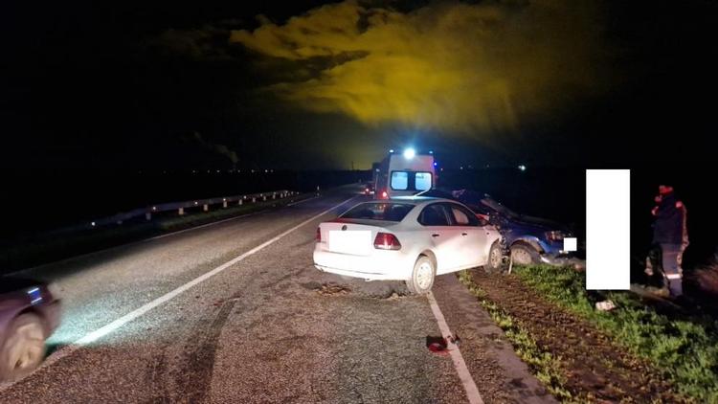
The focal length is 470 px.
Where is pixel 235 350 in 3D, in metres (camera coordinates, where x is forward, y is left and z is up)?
(5.11, 1.34, -1.60)

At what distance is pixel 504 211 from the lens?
1153cm

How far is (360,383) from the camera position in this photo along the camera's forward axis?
4.35 meters

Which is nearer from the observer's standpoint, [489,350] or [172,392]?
[172,392]

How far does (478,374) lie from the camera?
4562 millimetres

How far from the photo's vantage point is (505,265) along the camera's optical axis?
31.5 feet

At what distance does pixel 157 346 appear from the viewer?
5246 millimetres

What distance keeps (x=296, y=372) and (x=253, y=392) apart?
0.52m

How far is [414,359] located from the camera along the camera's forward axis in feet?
16.2

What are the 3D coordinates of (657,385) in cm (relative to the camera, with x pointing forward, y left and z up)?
(447, -281, -173)

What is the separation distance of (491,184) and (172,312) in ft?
187

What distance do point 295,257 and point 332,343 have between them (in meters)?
5.65

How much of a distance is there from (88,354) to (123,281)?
3.78m

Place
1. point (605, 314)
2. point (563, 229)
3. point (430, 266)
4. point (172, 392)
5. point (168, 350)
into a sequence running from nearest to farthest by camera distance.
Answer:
point (172, 392) → point (168, 350) → point (605, 314) → point (430, 266) → point (563, 229)

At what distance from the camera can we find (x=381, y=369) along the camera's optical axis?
4.67 metres

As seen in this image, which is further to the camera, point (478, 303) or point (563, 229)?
point (563, 229)

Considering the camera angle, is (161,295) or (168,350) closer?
(168,350)

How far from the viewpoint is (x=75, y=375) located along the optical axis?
4.47m

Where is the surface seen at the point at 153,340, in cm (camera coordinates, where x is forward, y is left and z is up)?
(542, 235, -158)

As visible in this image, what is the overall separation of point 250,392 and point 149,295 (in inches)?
161

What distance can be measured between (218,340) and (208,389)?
127 cm

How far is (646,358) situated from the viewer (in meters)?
5.07

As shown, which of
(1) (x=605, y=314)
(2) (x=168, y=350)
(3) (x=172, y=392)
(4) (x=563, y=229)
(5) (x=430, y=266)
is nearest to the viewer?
(3) (x=172, y=392)
